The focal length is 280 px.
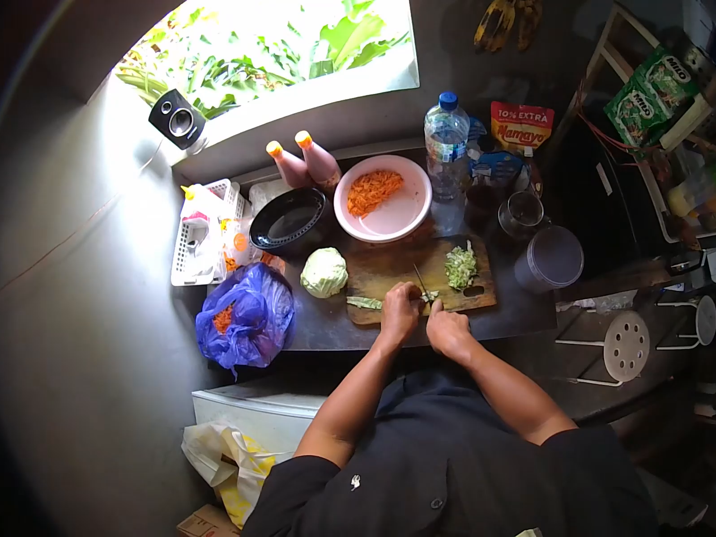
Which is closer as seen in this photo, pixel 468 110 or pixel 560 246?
pixel 560 246

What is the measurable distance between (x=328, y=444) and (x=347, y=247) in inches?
19.19

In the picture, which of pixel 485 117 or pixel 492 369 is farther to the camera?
pixel 485 117

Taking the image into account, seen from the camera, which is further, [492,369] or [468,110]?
[468,110]

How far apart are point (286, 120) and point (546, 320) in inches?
31.31

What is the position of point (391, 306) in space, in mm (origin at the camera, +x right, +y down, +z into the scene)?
(65, 75, 536)

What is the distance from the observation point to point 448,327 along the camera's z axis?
491 millimetres

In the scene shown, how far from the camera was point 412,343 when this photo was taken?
71.3 centimetres

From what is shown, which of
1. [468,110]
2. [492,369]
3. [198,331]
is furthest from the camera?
[198,331]

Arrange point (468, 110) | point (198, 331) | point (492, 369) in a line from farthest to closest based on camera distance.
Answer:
point (198, 331)
point (468, 110)
point (492, 369)

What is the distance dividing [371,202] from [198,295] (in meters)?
0.620

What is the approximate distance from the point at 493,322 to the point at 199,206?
0.833m

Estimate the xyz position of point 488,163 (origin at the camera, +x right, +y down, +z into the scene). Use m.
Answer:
(0.280, -0.233, 0.521)

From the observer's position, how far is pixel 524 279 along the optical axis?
0.545m

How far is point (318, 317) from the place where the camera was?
687 millimetres

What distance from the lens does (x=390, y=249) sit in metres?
0.660

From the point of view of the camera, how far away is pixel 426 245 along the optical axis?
644 mm

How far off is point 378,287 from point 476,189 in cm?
31.9

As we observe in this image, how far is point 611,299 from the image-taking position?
73.3 cm

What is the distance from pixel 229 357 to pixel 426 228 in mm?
575

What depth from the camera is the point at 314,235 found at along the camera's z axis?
27.06 inches

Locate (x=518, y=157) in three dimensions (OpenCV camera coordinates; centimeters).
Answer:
(35.5, -25.6, 50.8)

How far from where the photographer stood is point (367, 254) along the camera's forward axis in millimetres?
678
